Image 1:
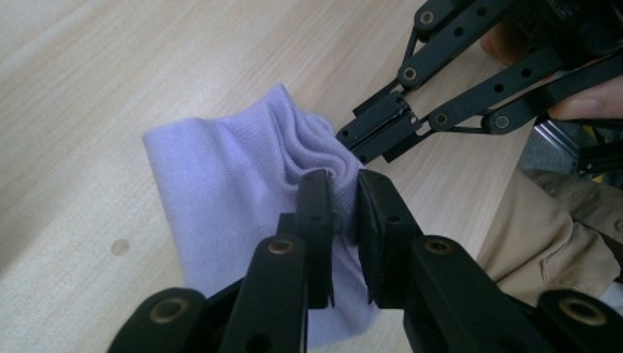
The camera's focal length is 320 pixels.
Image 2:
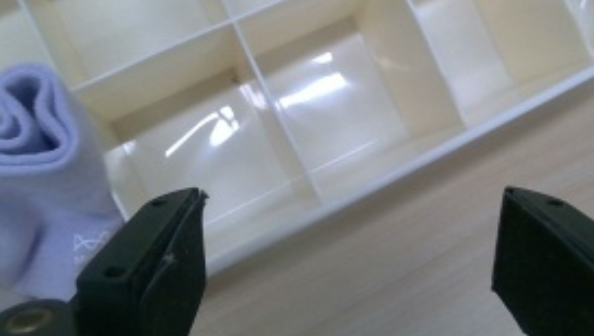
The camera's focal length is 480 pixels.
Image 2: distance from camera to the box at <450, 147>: 13cm
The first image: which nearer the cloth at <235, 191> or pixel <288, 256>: Pixel <288, 256>
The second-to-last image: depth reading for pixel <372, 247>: 8cm
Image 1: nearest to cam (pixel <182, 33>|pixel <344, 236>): Pixel <344, 236>
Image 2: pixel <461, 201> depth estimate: 21cm
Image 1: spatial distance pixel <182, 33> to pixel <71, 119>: 6cm
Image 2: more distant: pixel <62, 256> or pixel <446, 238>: Pixel <446, 238>
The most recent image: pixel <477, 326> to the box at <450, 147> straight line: 12cm
